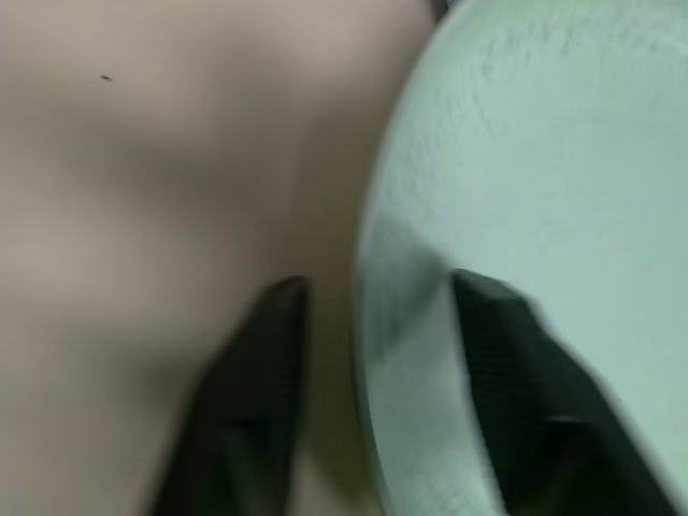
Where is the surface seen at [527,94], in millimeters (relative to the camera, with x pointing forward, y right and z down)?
(123, 55, -48)

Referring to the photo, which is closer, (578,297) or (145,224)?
(145,224)

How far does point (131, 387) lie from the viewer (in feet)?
0.281

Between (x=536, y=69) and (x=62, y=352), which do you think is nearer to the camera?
(x=62, y=352)

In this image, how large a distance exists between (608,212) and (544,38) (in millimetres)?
58

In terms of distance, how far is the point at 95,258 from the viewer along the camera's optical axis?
8.9 cm

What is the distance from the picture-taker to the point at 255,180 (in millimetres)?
100

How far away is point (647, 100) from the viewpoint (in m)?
0.140

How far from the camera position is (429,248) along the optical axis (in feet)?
0.346

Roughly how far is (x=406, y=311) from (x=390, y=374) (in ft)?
0.049

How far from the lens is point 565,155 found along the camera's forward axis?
131mm

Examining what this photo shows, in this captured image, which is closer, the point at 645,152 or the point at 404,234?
the point at 404,234

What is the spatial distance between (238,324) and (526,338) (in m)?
0.058

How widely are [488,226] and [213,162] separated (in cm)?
7.5

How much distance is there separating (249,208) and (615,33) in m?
0.126

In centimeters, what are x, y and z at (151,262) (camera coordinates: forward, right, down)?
(9.3, -4.1, 0.1)

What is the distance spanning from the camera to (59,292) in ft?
0.282

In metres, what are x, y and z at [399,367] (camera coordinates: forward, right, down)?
(0.095, 0.014, 0.025)

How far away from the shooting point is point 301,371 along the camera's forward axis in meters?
0.083

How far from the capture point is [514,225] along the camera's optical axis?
12.2cm

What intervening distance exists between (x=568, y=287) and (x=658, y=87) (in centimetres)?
7.7
